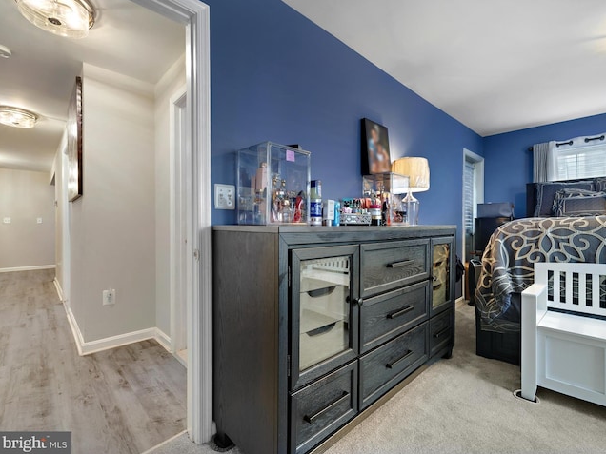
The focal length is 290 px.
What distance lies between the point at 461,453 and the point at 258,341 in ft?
3.36

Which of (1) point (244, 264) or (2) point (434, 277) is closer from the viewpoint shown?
(1) point (244, 264)

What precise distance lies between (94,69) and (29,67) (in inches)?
19.3

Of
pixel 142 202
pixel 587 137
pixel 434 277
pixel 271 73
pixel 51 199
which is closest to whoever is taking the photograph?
pixel 271 73

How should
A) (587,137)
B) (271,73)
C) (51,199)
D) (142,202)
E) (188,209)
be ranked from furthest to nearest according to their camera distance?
(51,199) → (587,137) → (142,202) → (271,73) → (188,209)

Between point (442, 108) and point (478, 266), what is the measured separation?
1.88 m

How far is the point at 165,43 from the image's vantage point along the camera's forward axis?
1964 millimetres

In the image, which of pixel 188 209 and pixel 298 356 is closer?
pixel 298 356

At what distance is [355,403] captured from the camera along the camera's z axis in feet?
4.45

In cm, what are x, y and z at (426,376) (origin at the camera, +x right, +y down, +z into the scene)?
(81, 99, 189)

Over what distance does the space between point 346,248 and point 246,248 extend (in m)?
0.44

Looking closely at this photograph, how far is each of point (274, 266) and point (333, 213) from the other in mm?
814

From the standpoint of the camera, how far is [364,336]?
1.39 metres

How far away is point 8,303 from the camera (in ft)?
12.0

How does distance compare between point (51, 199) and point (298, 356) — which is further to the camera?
point (51, 199)

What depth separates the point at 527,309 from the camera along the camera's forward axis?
159cm

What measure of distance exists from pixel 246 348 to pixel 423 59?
8.36 feet

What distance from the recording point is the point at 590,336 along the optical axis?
1459 mm

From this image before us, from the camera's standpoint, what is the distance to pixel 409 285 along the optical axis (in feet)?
5.59

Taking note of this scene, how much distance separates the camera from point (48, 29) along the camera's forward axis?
1.66 m

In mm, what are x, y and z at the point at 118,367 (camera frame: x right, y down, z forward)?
(-1328, 1016, 2060)

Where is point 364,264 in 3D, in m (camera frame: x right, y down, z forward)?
(0.30, 0.18, 1.38)

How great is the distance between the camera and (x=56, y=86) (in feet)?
8.43
